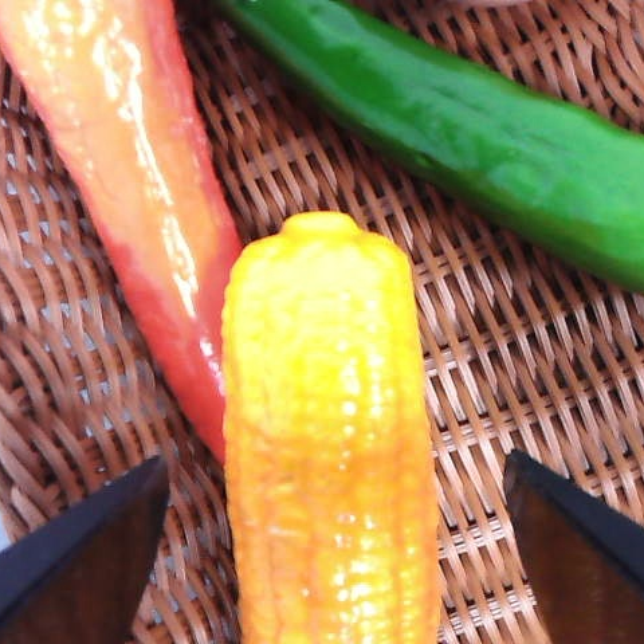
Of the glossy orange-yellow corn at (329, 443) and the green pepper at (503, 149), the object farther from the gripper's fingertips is the green pepper.
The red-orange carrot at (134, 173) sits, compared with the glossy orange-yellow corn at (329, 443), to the left in the photo.
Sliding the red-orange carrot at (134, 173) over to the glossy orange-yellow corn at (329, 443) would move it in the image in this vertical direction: down.
